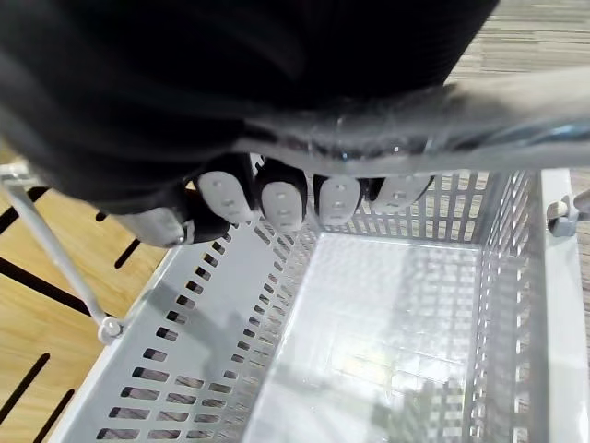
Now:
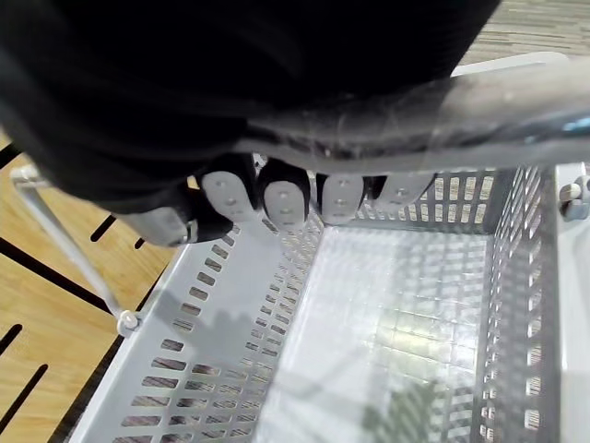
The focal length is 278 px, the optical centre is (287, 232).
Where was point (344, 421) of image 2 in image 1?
out of view
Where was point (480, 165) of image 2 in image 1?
on the gripper
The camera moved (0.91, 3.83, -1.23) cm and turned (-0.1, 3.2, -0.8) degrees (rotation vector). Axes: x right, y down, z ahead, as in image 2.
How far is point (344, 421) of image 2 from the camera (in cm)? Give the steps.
In image 1: out of view, so can't triangulate
Depth ≈ 28.4 cm
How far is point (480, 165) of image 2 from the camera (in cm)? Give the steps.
In image 1: it moves with the camera, so can't triangulate
Depth ≈ 5.3 cm
